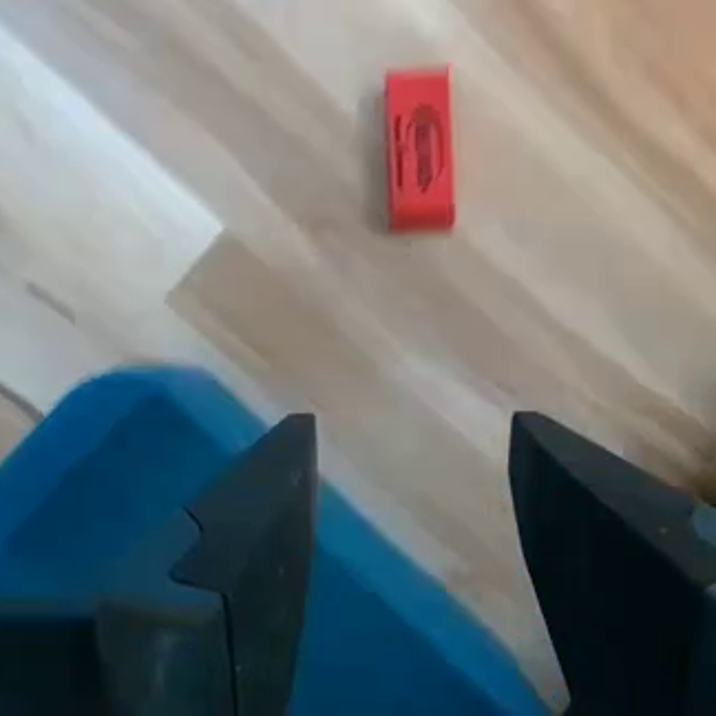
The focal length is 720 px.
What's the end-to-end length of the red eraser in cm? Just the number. 5.1
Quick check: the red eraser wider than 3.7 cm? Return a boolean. False
